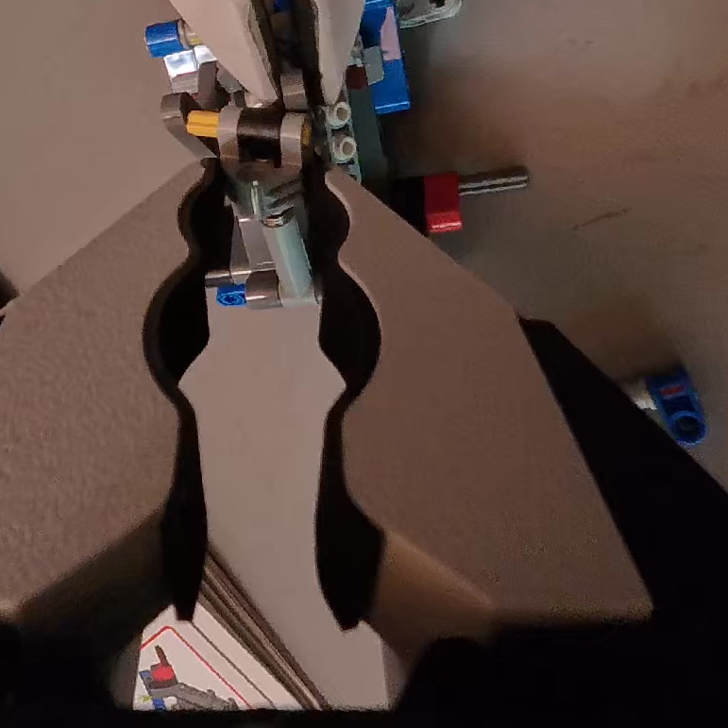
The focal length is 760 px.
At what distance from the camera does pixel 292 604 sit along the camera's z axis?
0.236 m

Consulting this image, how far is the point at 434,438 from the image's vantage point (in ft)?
0.275

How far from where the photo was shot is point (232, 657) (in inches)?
9.23

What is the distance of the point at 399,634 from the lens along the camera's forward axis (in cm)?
7.8

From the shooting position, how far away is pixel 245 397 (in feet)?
0.733

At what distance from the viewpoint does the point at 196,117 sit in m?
0.136

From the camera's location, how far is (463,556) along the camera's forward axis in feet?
0.239

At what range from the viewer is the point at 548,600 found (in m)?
0.071
